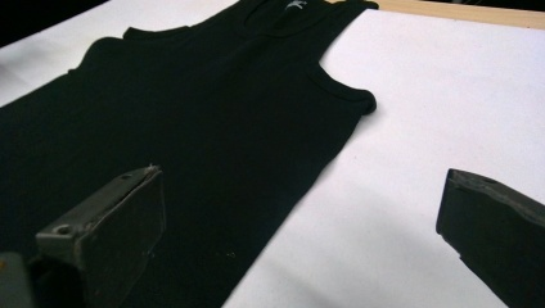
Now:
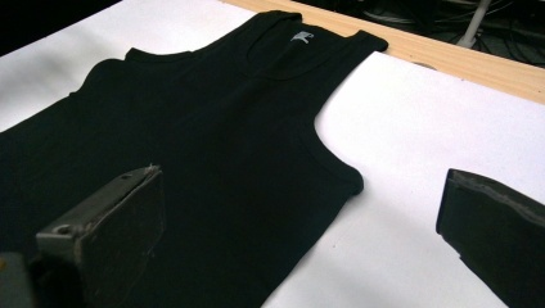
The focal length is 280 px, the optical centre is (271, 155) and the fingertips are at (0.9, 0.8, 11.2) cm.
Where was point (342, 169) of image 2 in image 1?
[353, 93]
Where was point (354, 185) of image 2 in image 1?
[367, 101]
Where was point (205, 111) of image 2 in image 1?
[208, 67]
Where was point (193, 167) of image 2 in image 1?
[201, 109]
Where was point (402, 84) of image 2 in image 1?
[399, 28]
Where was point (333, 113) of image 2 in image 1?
[336, 55]
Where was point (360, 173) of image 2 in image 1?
[371, 93]
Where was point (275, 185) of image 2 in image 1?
[288, 114]
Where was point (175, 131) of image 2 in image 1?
[180, 85]
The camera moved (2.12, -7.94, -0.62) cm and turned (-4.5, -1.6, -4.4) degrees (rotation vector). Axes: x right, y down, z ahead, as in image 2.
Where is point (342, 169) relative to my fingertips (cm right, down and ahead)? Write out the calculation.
Match in image 1: (353, 93)
Lens distortion: small
Corrected for the turn = (353, 93) rotated by (4.5, 1.6, 4.4) degrees = (369, 76)
Parallax in y = 76 - 169 = -93 px
Pixels from centre = 76 - 155 = -79 px
Depth = (focal length × move down - pixels from centre × move ahead) / parallax = (280 × (-7.94) - (-79) × (-0.62)) / (-93) = (-2223.2 - 48.98) / (-93) = -2272.18 / (-93) = 24.4 cm
Right of the camera = (x - centre x) × depth / focal length = (342 - 271) × 24.4 / 280 = 6.2 cm
Down from the camera = (y - centre y) × depth / focal length = (169 - 155) × 24.4 / 280 = 1.2 cm
From the fingertips = (right, down, depth) - fingertips = (6.2, 1.2, 24.4) - (0.9, 0.8, 11.2) = (5.3, 0.4, 13.2) cm
Between the fingers? no
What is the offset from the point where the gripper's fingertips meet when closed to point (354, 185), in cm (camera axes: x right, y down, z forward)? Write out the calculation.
Match in image 1: (367, 101)
Lens distortion: small
Corrected for the turn = (367, 101) rotated by (4.5, 1.6, 4.4) degrees = (382, 85)
Parallax in y = 85 - 185 = -100 px
Pixels from centre = 85 - 155 = -70 px
Depth = (focal length × move down - pixels from centre × move ahead) / parallax = (280 × (-7.94) - (-70) × (-0.62)) / (-100) = (-2223.2 - 43.4) / (-100) = -2266.6 / (-100) = 22.7 cm
Right of the camera = (x - centre x) × depth / focal length = (354 - 271) × 22.7 / 280 = 6.7 cm
Down from the camera = (y - centre y) × depth / focal length = (185 - 155) × 22.7 / 280 = 2.4 cm
From the fingertips = (right, down, depth) - fingertips = (6.7, 2.4, 22.7) - (0.9, 0.8, 11.2) = (5.8, 1.6, 11.5) cm
Between the fingers? no
